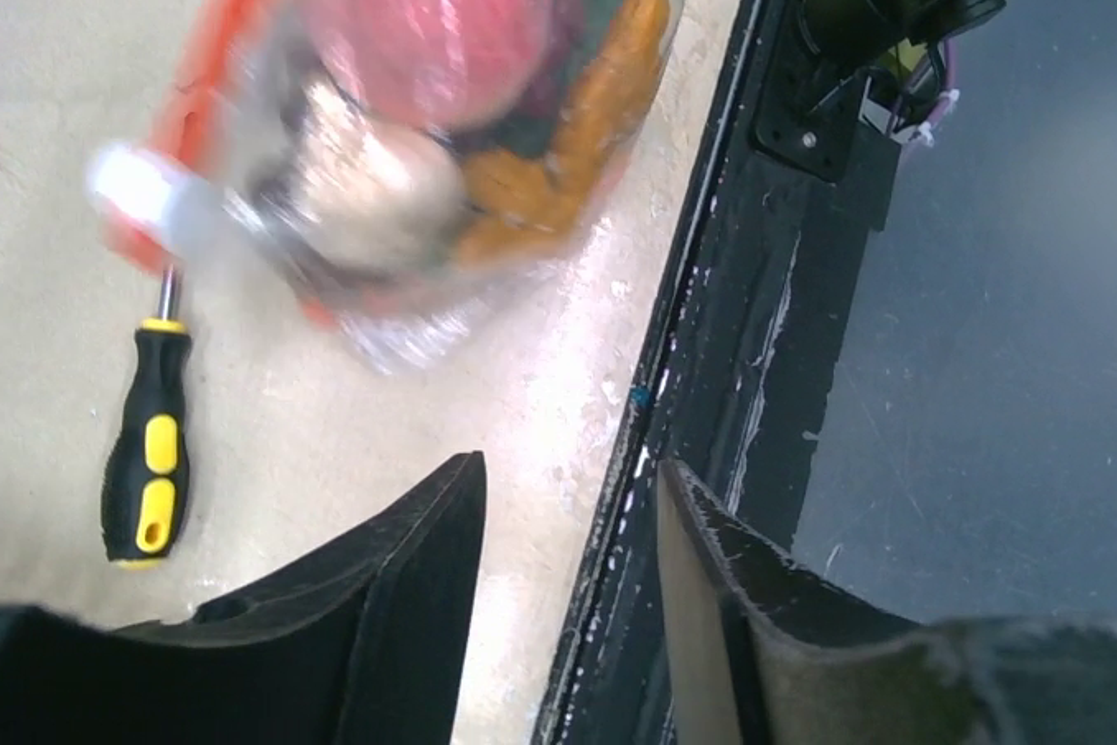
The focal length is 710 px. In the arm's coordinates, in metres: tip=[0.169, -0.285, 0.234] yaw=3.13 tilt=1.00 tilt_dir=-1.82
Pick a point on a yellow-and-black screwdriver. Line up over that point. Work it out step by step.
Yellow-and-black screwdriver: pixel (147, 465)
Going straight down, the gripper lands at: (437, 449)
Error right in the picture ≈ -0.120 m
Error up in the picture ≈ -0.006 m
Picture right, in the arm's axes = (cos(yaw), sin(yaw)) = (cos(3.13), sin(3.13)) = (-1.000, 0.012)
Picture up, in the arm's axes = (-sin(yaw), cos(yaw)) = (-0.012, -1.000)
Move = error right · picture right + error up · picture up = -0.120 · (-1.000, 0.012) + (-0.006) · (-0.012, -1.000) = (0.120, 0.005) m
New position = tip + move = (0.169, -0.285) + (0.120, 0.005) = (0.289, -0.280) m
Distance to move = √(0.120² + 0.005²) = 0.120 m
Lined up already (within 0.02 m)? 0.120 ≥ 0.02, so no
